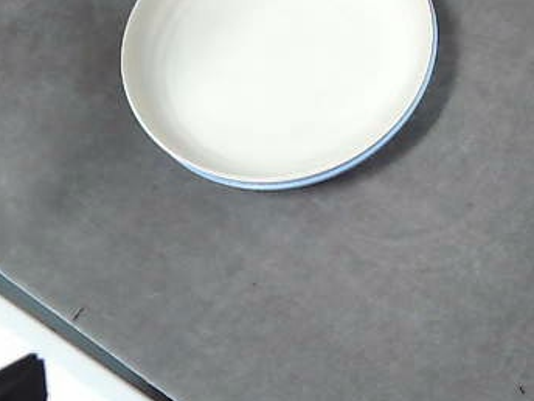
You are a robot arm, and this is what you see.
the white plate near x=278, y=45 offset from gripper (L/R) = 1.6 cm to the left
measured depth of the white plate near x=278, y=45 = 47.4 cm
